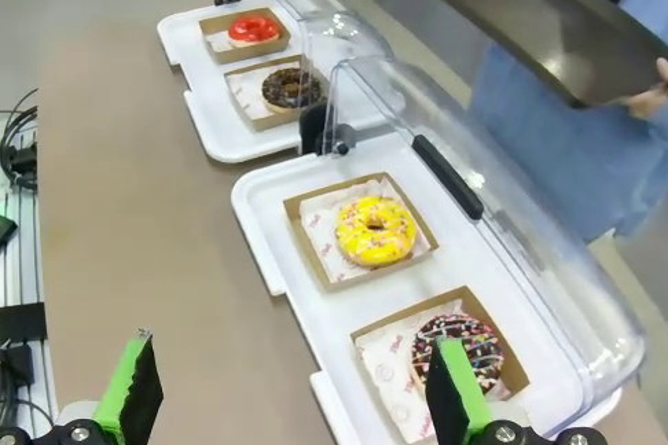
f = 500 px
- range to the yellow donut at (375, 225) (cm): 56.9
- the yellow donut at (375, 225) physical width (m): 0.092
